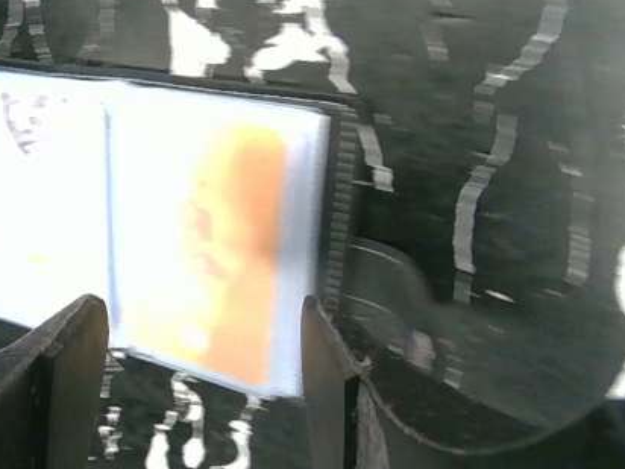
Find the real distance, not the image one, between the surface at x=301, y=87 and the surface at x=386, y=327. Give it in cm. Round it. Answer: As the crow flies, the surface at x=301, y=87 to the surface at x=386, y=327 is 8 cm.
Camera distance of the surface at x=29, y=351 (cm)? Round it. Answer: The surface at x=29, y=351 has a depth from the camera of 10 cm.
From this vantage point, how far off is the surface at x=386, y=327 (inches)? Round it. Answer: The camera sees the surface at x=386, y=327 at a depth of 8 in.
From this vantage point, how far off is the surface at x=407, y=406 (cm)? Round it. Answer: From the viewpoint of this photo, the surface at x=407, y=406 is 8 cm away.
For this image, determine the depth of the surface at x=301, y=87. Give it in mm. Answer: The depth of the surface at x=301, y=87 is 187 mm.
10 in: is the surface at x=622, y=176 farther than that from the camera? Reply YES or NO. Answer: NO
